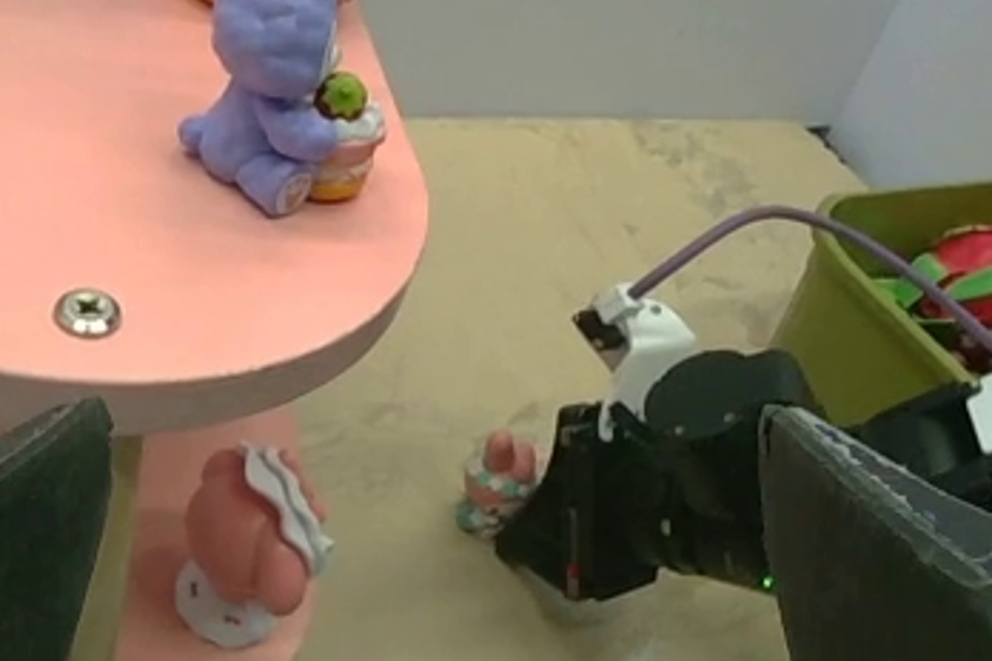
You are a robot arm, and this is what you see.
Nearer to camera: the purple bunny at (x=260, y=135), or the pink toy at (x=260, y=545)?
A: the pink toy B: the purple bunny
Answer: B
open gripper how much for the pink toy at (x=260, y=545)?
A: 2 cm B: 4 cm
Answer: B
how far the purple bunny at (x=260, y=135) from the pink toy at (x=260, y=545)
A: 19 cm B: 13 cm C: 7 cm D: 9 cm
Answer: B
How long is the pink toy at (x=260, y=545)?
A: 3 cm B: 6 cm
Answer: B
